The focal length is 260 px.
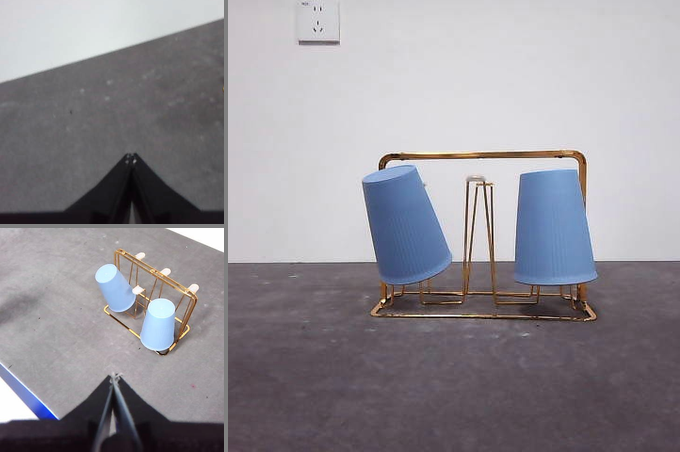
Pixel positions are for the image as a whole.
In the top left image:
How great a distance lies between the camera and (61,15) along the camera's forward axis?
0.673m

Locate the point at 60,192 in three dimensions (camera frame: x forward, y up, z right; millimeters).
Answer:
(347, -106, -68)

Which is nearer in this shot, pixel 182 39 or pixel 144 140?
pixel 144 140

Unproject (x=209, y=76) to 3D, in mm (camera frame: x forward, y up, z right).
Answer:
(497, 70, 192)

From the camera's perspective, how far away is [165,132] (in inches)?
15.41

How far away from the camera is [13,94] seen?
65.7 cm

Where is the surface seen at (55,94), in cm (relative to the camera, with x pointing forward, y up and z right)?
(59.7, 3.9, -12.8)

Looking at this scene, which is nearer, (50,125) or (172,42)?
(50,125)

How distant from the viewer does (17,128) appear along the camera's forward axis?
511 mm

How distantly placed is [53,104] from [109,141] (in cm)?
20.3

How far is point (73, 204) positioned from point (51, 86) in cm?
57.6

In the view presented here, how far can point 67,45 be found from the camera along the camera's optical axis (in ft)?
2.352

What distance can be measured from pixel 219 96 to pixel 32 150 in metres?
0.329

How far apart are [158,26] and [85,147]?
47.7 cm

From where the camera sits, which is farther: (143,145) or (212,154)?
(143,145)

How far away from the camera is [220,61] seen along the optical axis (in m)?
0.537

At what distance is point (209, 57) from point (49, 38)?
0.412 metres

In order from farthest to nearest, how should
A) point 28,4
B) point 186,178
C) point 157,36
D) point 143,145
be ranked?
point 157,36
point 28,4
point 143,145
point 186,178

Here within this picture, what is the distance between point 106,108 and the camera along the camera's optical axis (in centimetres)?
49.2

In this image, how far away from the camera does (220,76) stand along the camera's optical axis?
48.7cm

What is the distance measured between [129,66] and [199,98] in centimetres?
23.2

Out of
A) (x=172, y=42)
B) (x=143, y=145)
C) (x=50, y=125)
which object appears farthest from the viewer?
(x=172, y=42)

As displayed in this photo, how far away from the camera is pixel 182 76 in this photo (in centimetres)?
52.4
